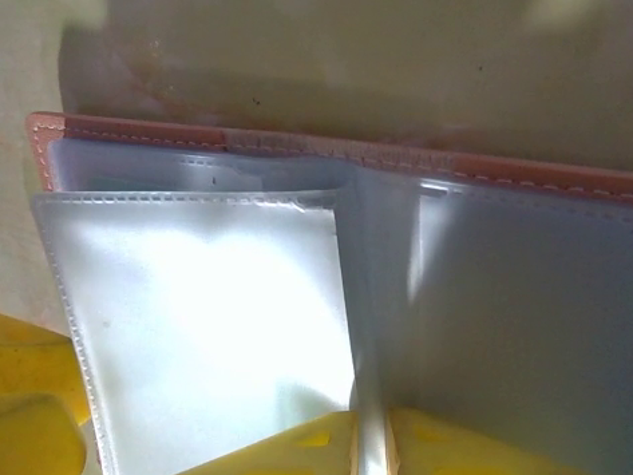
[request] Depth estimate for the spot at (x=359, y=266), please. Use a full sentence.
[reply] Measured from the camera, the spot at (x=359, y=266) is 9.0 cm away.
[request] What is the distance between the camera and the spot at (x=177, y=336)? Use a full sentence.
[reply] From the lens, the spot at (x=177, y=336) is about 11.3 cm away.
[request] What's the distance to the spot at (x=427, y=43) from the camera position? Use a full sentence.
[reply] Along the camera's viewing axis, the spot at (x=427, y=43) is 7.3 cm out.
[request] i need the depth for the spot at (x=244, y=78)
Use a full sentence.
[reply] From where the picture was taken, the spot at (x=244, y=78) is about 9.3 cm away.
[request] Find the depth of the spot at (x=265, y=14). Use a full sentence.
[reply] In camera coordinates, the spot at (x=265, y=14) has a depth of 8.7 cm.
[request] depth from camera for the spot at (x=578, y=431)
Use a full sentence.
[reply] Seen from the camera, the spot at (x=578, y=431) lies at a depth of 7.8 cm.
